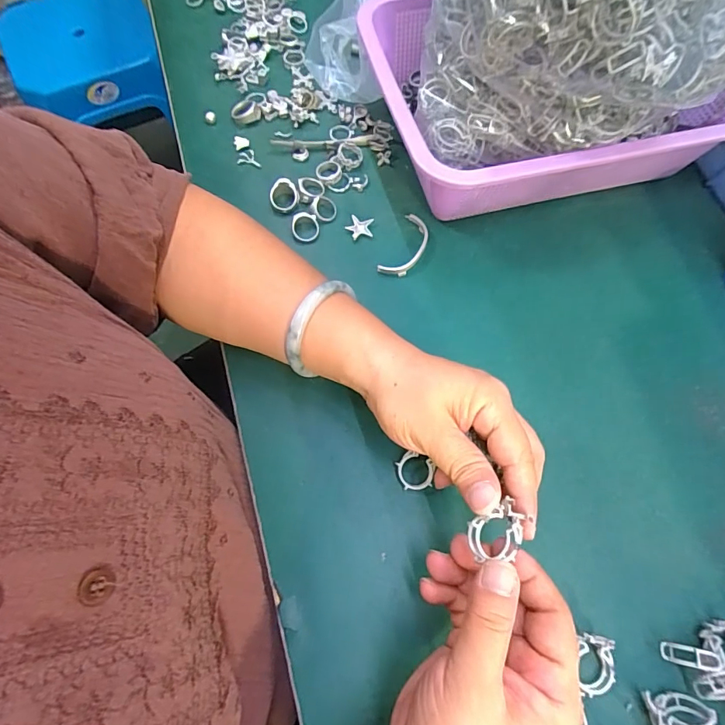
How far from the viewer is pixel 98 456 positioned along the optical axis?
0.18 m

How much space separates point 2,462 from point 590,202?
0.46m

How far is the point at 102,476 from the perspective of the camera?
7.16 inches

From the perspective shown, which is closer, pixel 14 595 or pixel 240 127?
pixel 14 595

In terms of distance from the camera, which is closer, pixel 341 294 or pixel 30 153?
pixel 30 153

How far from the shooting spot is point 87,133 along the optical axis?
239mm

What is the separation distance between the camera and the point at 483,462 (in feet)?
0.74

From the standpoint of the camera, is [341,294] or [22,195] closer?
[22,195]

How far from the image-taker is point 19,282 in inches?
7.28

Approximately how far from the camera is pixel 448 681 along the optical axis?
0.19m

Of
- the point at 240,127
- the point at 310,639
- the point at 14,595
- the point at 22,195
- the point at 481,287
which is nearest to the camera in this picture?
the point at 14,595

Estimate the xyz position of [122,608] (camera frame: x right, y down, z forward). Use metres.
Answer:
(-0.097, 0.099, 0.174)

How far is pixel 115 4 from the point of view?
33.31 inches

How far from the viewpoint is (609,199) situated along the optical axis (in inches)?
15.86

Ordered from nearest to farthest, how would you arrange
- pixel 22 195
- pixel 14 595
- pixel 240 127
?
1. pixel 14 595
2. pixel 22 195
3. pixel 240 127

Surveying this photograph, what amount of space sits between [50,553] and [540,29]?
35.3 centimetres

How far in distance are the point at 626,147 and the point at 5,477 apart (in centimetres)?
40.9

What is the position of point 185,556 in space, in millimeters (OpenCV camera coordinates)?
(-83, 91, 203)

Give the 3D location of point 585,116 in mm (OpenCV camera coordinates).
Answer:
(149, -164, 289)

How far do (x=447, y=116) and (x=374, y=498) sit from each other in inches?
11.44

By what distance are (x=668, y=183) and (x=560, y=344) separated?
0.688ft

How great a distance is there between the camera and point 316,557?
0.914 ft

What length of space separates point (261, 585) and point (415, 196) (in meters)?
0.34
